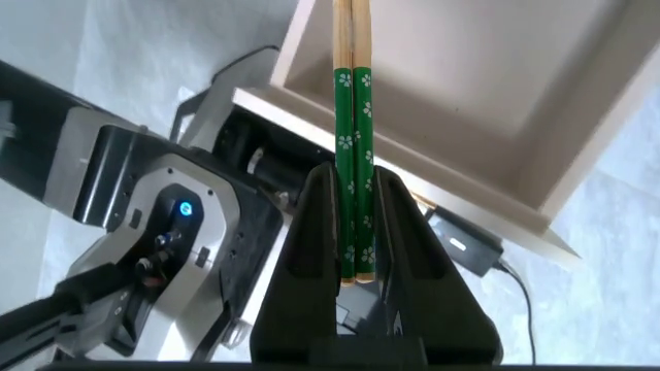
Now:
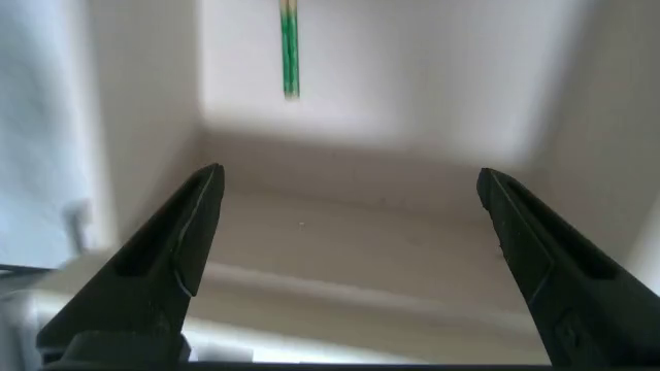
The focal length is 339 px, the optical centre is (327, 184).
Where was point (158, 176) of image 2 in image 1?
[307, 64]
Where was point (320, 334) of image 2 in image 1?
[387, 159]
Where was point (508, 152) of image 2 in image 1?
[518, 131]
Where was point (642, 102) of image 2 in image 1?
[597, 95]
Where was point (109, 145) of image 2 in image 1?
[307, 28]
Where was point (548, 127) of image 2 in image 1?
[548, 118]
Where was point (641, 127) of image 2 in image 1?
[592, 107]
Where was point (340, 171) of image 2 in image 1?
[405, 111]
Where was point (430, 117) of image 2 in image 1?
[475, 93]
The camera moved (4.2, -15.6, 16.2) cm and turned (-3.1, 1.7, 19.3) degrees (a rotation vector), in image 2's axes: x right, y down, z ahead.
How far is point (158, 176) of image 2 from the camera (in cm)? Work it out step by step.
In image 1: (307, 64)
Lens distortion: small
Without the rotation = (307, 64) rotated by (3.1, -1.7, -19.3) degrees = (254, 58)
Shift in y = 58 - 176 = -118 px
Pixels from centre = 58 - 184 = -126 px
Depth = (focal length × move down - pixels from centre × move ahead) / shift = (339 × (-15.6) - (-126) × 16.2) / (-118) = (-5288.4 - (-2041.2)) / (-118) = -3247.2 / (-118) = 27.5 cm
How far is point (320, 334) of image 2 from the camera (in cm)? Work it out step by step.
In image 1: (387, 159)
Lens distortion: small
Without the rotation = (387, 159) rotated by (3.1, -1.7, -19.3) degrees = (363, 124)
Shift in y = 124 - 334 = -210 px
Pixels from centre = 124 - 184 = -60 px
Depth = (focal length × move down - pixels from centre × move ahead) / shift = (339 × (-15.6) - (-60) × 16.2) / (-210) = (-5288.4 - (-972)) / (-210) = -4316.4 / (-210) = 20.6 cm
